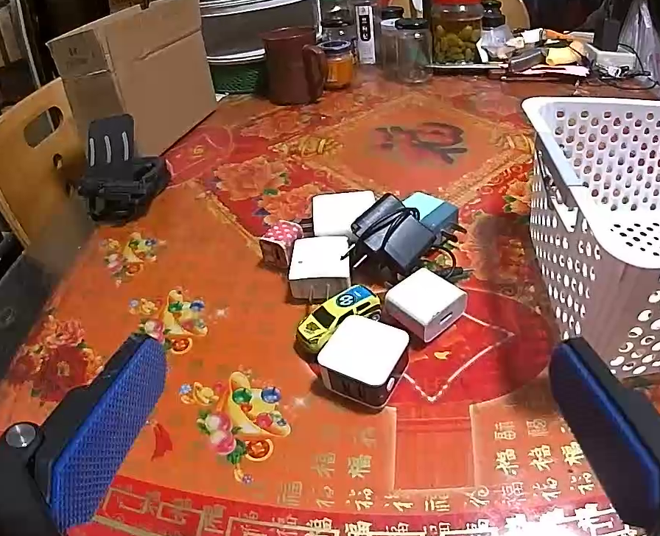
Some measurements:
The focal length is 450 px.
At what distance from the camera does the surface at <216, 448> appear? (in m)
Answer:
0.282m.
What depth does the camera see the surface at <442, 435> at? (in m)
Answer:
0.271m.
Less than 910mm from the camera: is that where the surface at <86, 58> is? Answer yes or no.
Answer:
Yes.
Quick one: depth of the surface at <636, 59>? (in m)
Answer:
0.707m.
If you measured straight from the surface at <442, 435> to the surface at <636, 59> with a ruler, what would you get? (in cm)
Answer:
88.2cm.
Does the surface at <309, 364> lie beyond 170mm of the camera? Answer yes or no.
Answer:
Yes.
